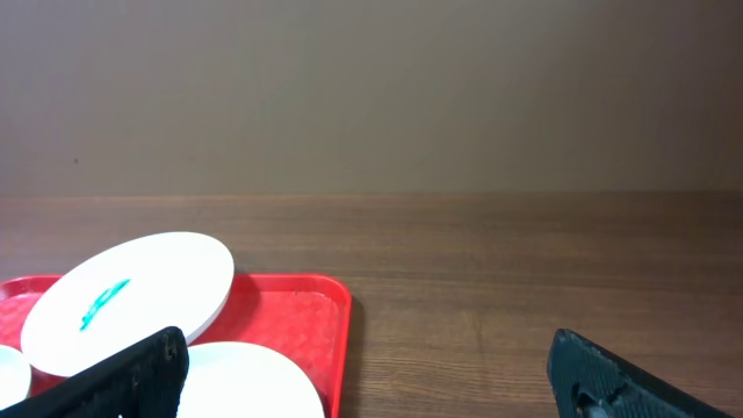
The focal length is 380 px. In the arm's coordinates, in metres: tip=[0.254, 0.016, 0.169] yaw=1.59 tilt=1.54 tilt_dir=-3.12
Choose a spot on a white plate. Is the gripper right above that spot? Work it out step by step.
White plate: pixel (128, 303)
Where the gripper would land: below the picture
Gap right in the picture ≈ -0.250 m
Gap up in the picture ≈ 0.222 m
Picture right, in the arm's axes = (cos(yaw), sin(yaw)) = (cos(1.59), sin(1.59)) = (-0.019, 1.000)
Picture up, in the arm's axes = (-sin(yaw), cos(yaw)) = (-1.000, -0.019)
Move = gap right · picture right + gap up · picture up = -0.250 · (-0.019, 1.000) + 0.222 · (-1.000, -0.019) = (-0.217, -0.254) m
Goal = tip + move = (0.254, 0.016) + (-0.217, -0.254) = (0.037, -0.238) m
Length of the move = √((-0.217)² + (-0.254)²) = 0.334 m
Lined up (within 0.02 m)? 0.334 ≥ 0.02, so no
